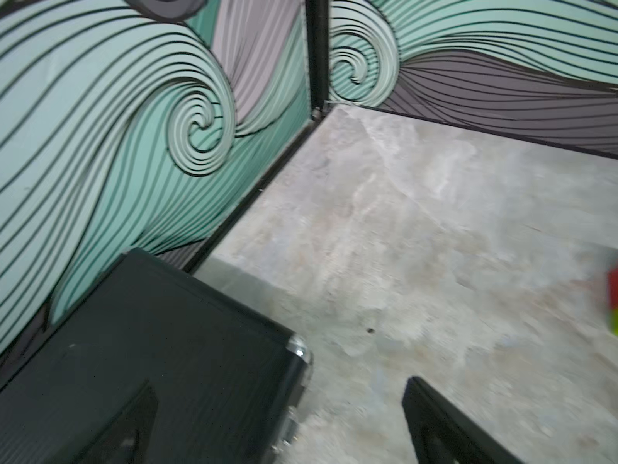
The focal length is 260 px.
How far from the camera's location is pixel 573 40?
335 mm

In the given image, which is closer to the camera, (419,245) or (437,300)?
(437,300)

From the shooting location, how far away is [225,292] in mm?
281

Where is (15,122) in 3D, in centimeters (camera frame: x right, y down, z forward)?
(-21.6, -7.6, 16.9)

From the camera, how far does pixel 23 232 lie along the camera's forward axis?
0.190 meters

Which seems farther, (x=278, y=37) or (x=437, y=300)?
(x=278, y=37)

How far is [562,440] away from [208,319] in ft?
0.876

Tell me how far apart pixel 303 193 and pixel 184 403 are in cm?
26.1

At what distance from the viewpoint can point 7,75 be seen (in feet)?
0.522

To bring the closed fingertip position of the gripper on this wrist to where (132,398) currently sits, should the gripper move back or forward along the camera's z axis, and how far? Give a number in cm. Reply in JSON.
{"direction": "back", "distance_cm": 2.1}

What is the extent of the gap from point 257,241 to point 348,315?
0.134 m

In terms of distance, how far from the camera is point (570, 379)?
0.224 metres

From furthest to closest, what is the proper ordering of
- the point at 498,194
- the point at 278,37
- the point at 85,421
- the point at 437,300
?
the point at 278,37
the point at 498,194
the point at 437,300
the point at 85,421

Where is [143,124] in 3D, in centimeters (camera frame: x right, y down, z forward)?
(-17.0, -10.3, 25.1)

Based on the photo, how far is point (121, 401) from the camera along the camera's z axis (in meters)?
0.164

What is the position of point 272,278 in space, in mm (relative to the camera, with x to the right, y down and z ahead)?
(-42, 49, 287)

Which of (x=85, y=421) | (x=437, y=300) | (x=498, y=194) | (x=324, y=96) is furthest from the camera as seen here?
(x=324, y=96)

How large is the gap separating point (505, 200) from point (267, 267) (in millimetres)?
284

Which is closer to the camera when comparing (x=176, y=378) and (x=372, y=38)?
(x=176, y=378)

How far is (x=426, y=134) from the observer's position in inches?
16.06

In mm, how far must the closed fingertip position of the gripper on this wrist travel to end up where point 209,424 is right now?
103

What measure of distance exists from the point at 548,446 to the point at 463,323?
8.6 cm

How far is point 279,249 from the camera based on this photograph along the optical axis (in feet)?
1.012

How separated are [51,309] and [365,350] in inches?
11.93

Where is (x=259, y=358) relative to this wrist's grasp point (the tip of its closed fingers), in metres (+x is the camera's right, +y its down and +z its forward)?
(-0.024, 0.031, 0.084)

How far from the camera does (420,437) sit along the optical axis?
0.290 ft

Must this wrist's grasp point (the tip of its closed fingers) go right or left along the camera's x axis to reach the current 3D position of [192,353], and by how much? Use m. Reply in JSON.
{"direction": "left", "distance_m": 0.075}
